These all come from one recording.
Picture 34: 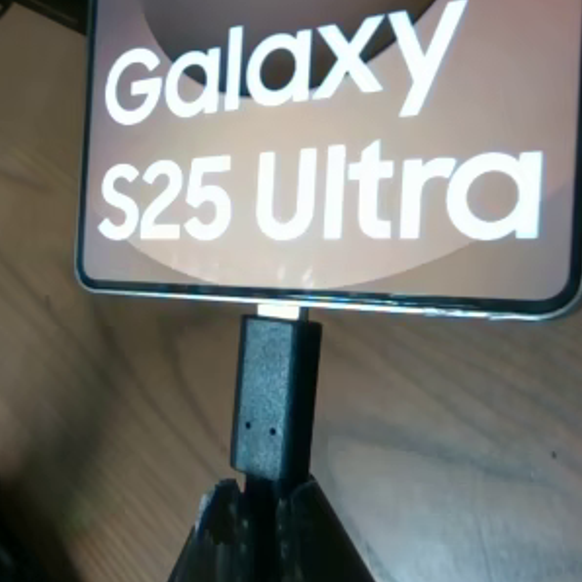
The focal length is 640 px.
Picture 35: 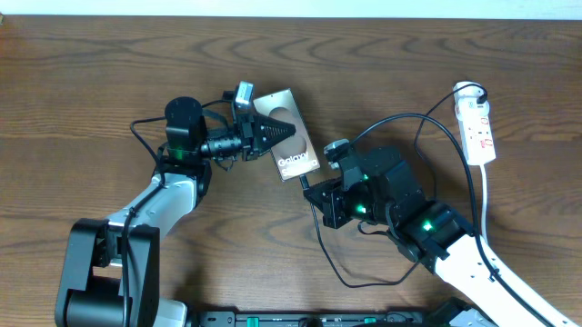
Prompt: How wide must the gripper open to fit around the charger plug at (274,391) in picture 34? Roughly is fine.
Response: 12 millimetres

